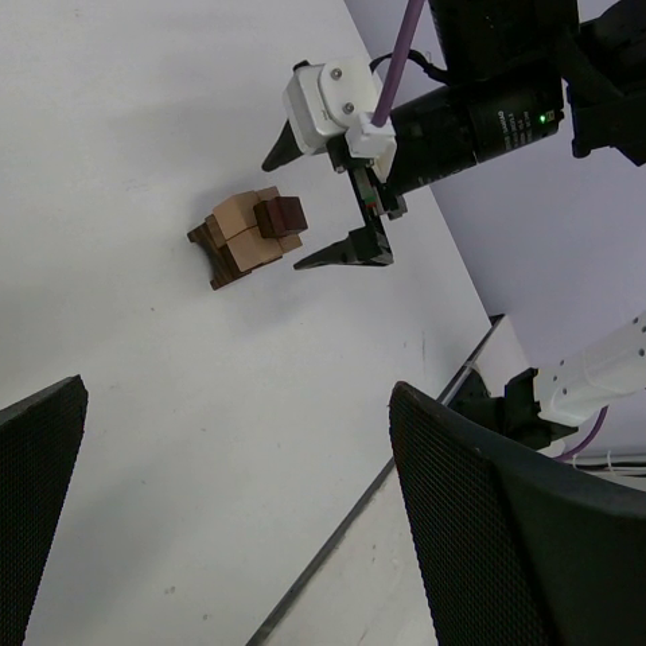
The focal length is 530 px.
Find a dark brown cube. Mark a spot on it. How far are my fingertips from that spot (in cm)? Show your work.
Where the fingertips would meet: pixel (234, 389), depth ≈ 14.9 cm
Dark brown cube: pixel (279, 216), depth ≈ 43.7 cm
Ahead = object depth - fingertip depth = 43.7 - 14.9 = 28.8 cm
Right of the fingertips ≈ 2.6 cm
Down from the fingertips ≈ -10.9 cm
Total distance = √(ahead² + right² + down²) = √(28.8² + 2.6² + (-10.9)²) = 30.9 cm
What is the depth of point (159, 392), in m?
0.434
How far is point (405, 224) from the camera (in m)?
0.779
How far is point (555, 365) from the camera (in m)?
0.609
